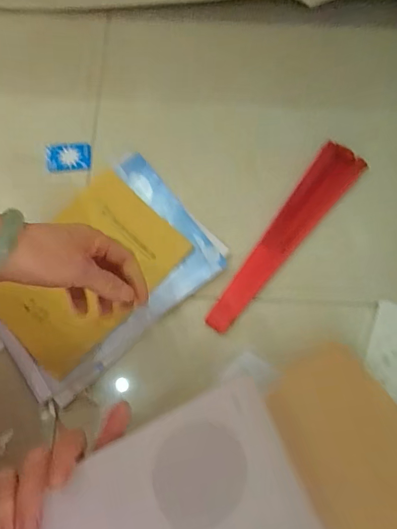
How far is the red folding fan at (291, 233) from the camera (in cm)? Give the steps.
Endpoints: (350, 150), (209, 326)
Actual size ≈ 27.2 cm
Apparent size = √((350 − 209)² + (326 − 150)²) = 226 px
Focal length ≈ 400 px
Distance = focal length × actual size ÷ apparent size = 400 × 27.2 ÷ 226 = 48.1 cm
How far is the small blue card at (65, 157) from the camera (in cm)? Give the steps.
Endpoints: (45, 158), (91, 157)
Actual size ≈ 6.0 cm
Apparent size = √((91 − 45)² + (158 − 157)²) = 46 px
Distance = focal length × actual size ÷ apparent size = 400 × 6.0 ÷ 46 = 52.2 cm
